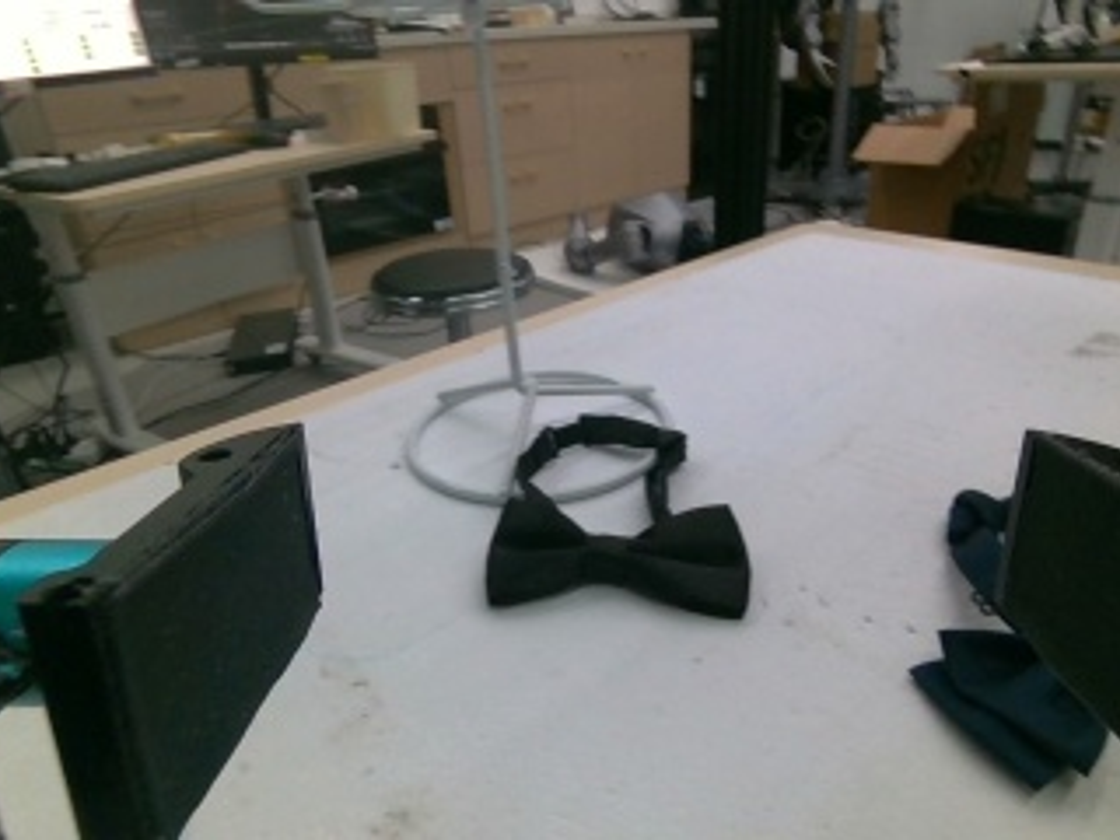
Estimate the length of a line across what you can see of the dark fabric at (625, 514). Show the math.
Physical size ≈ 9.0 cm
Opposite edges: (505, 507), (735, 521)
Apparent size = √((735 - 505)² + (521 - 507)²) = 230 px
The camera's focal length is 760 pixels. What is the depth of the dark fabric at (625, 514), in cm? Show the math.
Depth = focal length · physical size / apparent size = 760 · 9.0 / 230 = 29.7 cm
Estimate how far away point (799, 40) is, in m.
3.449
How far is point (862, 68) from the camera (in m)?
3.553
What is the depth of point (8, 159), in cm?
146.0
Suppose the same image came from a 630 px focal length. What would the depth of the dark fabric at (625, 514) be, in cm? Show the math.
Depth = focal length · physical size / apparent size = 630 · 9.0 / 230 = 24.7 cm
